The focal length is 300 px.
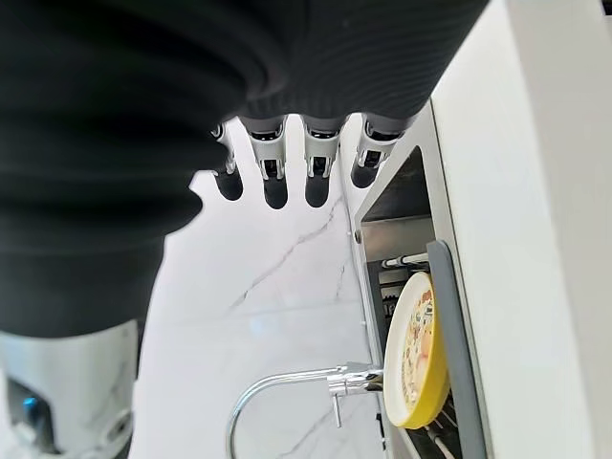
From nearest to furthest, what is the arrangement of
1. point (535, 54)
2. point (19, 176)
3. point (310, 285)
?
point (19, 176) < point (535, 54) < point (310, 285)

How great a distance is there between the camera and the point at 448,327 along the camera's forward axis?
8.11 inches

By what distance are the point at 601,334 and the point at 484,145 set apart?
0.102m

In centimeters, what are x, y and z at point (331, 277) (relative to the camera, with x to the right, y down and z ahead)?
(8.9, 6.8, 66.9)

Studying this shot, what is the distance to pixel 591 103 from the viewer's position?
5.41 inches

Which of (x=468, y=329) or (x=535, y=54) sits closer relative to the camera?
(x=535, y=54)

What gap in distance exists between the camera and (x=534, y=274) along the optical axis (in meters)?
0.141

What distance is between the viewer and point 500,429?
0.171 metres

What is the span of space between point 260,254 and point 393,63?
0.630 metres

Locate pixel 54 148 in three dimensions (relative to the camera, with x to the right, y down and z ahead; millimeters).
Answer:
(-37, -15, 47)

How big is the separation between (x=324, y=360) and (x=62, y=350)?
0.654 meters

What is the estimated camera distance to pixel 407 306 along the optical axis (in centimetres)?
44.3

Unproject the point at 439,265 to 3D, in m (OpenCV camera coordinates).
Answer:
(0.103, 0.012, 0.211)

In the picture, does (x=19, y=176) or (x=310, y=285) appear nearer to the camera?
(x=19, y=176)

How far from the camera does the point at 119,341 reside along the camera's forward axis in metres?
0.069

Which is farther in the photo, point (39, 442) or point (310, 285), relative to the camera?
point (310, 285)

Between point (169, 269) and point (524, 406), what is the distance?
2.247 feet

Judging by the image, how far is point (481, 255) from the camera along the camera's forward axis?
17.1cm

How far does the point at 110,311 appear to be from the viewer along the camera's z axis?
0.212ft

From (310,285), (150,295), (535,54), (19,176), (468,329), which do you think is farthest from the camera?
(310,285)

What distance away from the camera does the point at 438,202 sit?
0.680 feet

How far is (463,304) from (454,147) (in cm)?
9.8

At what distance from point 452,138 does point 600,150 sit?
0.219 feet
